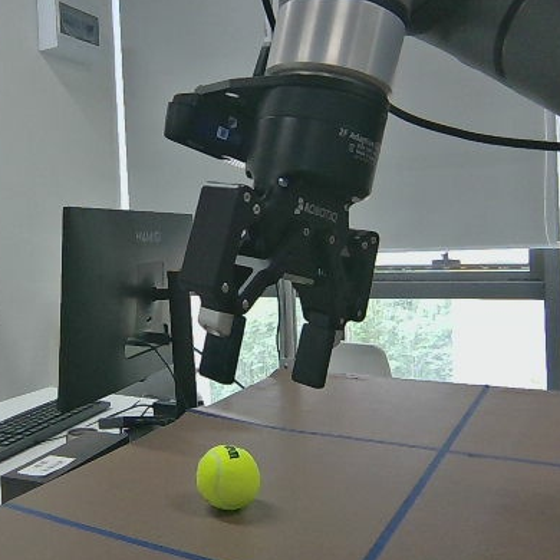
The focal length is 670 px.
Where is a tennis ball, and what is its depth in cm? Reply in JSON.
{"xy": [229, 478], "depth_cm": 70.4}
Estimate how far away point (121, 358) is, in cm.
117.0
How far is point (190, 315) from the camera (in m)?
1.24
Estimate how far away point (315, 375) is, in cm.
40.7
